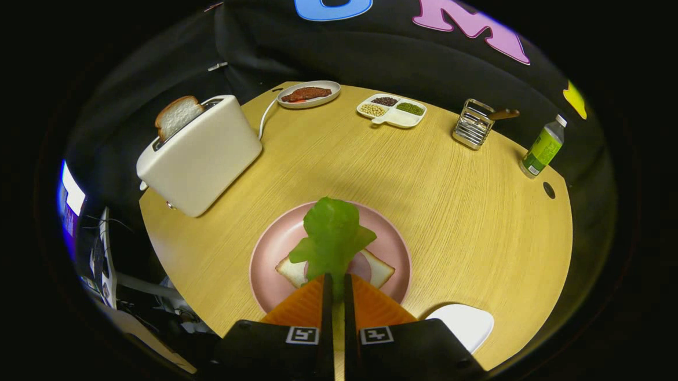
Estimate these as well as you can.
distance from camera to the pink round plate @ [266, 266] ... 9 inches
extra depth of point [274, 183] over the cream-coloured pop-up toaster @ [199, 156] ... 3 inches
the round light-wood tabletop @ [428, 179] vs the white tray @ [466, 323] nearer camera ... the white tray
